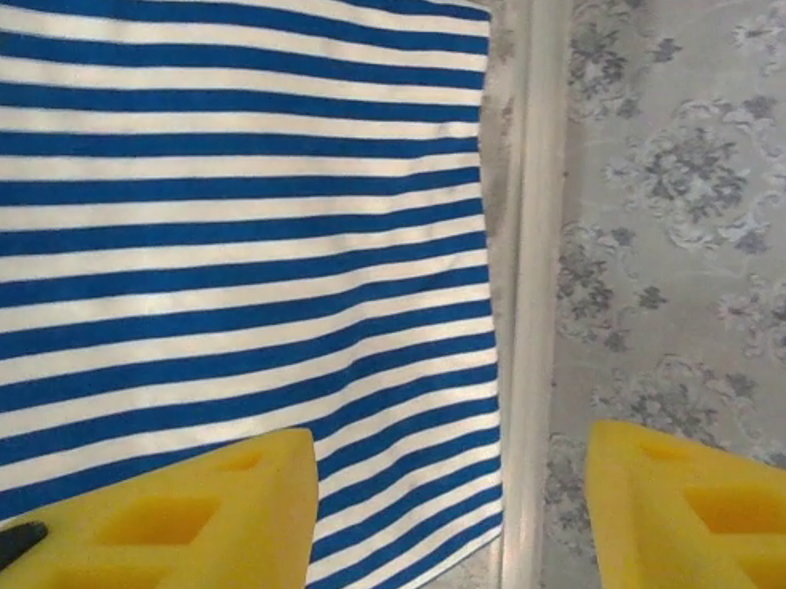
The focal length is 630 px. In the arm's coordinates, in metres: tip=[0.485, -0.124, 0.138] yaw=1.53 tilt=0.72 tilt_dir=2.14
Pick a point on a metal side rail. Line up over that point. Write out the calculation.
Metal side rail: pixel (537, 154)
Where the gripper would land: (284, 359)
Gap right in the image ≈ 0.144 m
Gap up in the image ≈ 0.054 m
Image right, in the arm's axes = (cos(yaw), sin(yaw)) = (cos(1.53), sin(1.53)) = (0.041, 0.999)
Image up, in the arm's axes = (-sin(yaw), cos(yaw)) = (-0.999, 0.041)
Move = gap right * image right + gap up * image up = 0.144 * (0.041, 0.999) + 0.054 * (-0.999, 0.041) = (-0.048, 0.146) m
New position = tip + move = (0.485, -0.124) + (-0.048, 0.146) = (0.437, 0.022) m
Length of the move = sqrt((-0.048)^2 + 0.146^2) = 0.154 m
Lined up already (within 0.02 m)? 0.154 >= 0.02, so no
